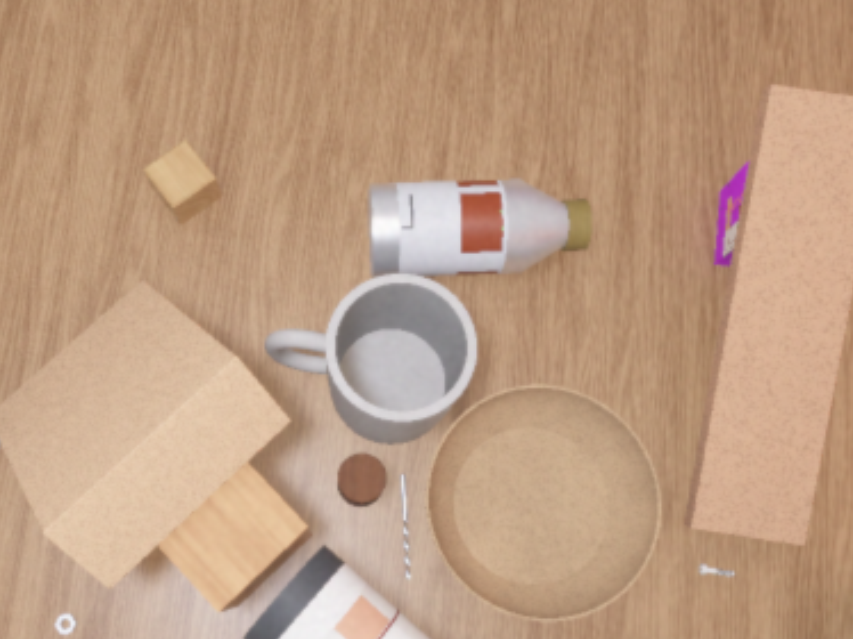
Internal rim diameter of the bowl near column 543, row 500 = 12.4 cm
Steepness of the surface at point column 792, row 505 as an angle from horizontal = 16°
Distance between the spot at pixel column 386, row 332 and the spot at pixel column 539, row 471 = 12.1 cm
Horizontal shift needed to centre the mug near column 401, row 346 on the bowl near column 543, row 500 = 10.8 cm
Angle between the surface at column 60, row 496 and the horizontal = 46°
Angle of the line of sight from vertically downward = 16°
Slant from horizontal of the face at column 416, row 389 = 0°
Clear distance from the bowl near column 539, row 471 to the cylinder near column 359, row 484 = 2.2 cm
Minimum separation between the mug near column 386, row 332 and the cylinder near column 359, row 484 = 1.1 cm
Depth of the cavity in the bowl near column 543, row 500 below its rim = 3.3 cm
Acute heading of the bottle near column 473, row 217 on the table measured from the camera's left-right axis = 3°
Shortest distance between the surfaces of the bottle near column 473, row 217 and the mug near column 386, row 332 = 2.2 cm
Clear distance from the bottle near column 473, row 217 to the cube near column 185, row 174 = 9.1 cm
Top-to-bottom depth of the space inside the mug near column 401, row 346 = 8.8 cm
